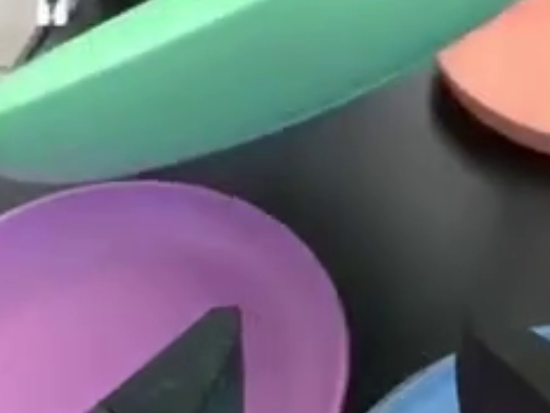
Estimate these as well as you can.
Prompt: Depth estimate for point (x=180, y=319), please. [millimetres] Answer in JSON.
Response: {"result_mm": 335}

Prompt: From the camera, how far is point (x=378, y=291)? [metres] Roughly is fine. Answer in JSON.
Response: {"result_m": 0.34}

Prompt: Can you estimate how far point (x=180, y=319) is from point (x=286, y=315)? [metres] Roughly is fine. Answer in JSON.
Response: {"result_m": 0.05}

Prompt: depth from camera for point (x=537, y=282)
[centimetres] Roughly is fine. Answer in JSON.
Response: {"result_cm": 34}

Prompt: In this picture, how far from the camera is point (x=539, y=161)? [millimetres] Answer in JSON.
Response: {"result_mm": 398}

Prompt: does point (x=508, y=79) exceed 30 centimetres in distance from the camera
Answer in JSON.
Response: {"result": true}

